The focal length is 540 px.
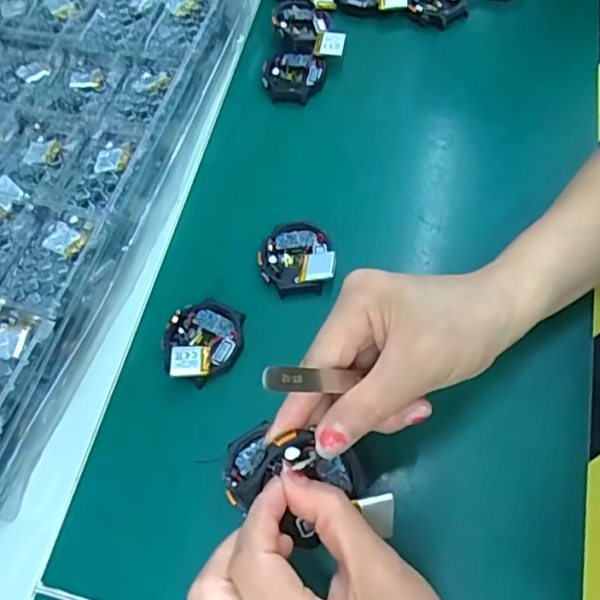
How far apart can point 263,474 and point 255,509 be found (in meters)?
0.019

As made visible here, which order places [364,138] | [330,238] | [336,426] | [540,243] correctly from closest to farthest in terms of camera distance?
[336,426] < [540,243] < [330,238] < [364,138]

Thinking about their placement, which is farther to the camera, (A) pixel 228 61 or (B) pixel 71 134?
(A) pixel 228 61

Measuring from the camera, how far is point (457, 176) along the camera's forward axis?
384 millimetres

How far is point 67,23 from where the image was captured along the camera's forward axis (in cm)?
44.3

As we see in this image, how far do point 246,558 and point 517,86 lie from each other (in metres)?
0.388

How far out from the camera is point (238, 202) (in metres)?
0.399

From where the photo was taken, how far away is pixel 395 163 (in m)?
0.398

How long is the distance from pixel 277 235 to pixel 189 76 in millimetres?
141

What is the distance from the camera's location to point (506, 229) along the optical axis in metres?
0.363

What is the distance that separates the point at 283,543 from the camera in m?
0.215

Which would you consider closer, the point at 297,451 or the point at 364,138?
the point at 297,451

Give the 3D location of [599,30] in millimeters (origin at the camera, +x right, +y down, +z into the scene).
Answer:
(237, -213, 426)

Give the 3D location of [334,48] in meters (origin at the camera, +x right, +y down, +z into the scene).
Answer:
(0.027, -0.199, 0.430)

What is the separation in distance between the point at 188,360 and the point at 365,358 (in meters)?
0.127

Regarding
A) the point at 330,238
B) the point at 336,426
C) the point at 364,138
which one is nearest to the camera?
the point at 336,426

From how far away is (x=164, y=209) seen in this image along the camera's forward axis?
39.8 centimetres

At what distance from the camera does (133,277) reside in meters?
0.376

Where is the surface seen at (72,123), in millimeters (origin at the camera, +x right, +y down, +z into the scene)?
(-166, -129, 402)

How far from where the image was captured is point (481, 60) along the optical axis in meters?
0.427

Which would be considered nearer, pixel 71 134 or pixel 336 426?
pixel 336 426

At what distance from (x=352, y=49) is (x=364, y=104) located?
5.5 centimetres

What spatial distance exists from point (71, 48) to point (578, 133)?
392 millimetres
